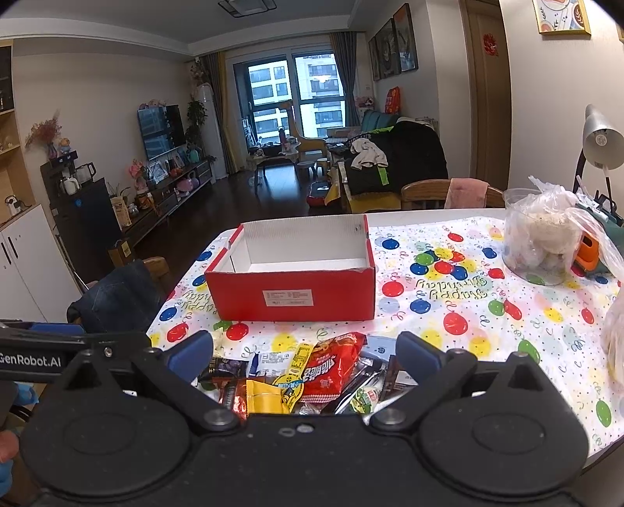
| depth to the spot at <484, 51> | 1.58 m |
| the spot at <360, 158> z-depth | 2.06 m |
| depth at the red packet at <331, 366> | 0.34 m |
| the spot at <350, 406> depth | 0.33 m |
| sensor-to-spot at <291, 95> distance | 4.52 m |
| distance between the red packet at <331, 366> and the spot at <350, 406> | 0.06 m |
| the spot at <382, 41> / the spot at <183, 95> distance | 3.17 m |
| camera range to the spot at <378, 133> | 2.12 m |
